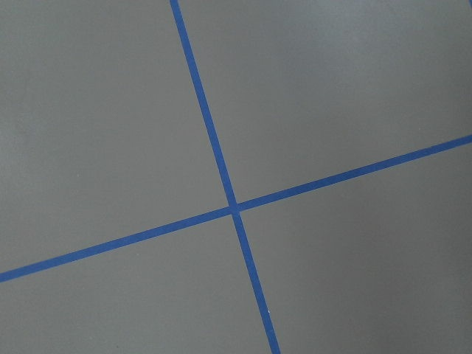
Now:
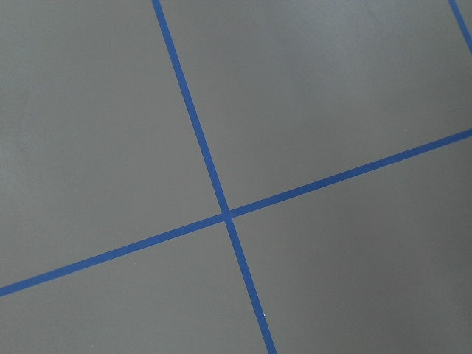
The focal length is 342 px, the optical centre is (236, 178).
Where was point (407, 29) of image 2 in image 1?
[425, 26]
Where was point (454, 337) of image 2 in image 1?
[457, 339]
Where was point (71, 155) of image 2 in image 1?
[74, 139]
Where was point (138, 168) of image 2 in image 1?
[144, 156]
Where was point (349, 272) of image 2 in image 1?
[356, 271]
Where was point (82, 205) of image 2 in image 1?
[85, 192]
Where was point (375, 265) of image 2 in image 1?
[382, 265]
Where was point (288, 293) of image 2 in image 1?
[294, 290]
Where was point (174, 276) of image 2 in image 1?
[178, 268]
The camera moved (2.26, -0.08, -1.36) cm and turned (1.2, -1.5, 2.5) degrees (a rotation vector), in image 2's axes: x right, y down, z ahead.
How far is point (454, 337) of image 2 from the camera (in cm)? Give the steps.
Same point in image 1: (457, 339)
Lens distortion: small
Corrected for the turn = (457, 339) rotated by (-1.2, 1.5, -2.5) degrees = (479, 341)
Parallax in x = 479 - 454 = 25 px
Pixels from centre = 479 - 236 = 243 px
Depth = (focal length · move right - pixels from centre · move ahead) / parallax = (342 · 2.26 - 243 · (-1.36)) / 25 = (772.92 - (-330.48)) / 25 = 1103.4 / 25 = 44.1 cm
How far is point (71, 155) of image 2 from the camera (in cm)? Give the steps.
Same point in image 1: (74, 139)
Lens distortion: small
Corrected for the turn = (74, 139) rotated by (-1.2, 1.5, -2.5) degrees = (84, 153)
Parallax in x = 84 - 71 = 13 px
Pixels from centre = 84 - 236 = -152 px
Depth = (focal length · move right - pixels from centre · move ahead) / parallax = (342 · 2.26 - (-152) · (-1.36)) / 13 = (772.92 - 206.72) / 13 = 566.2 / 13 = 43.6 cm
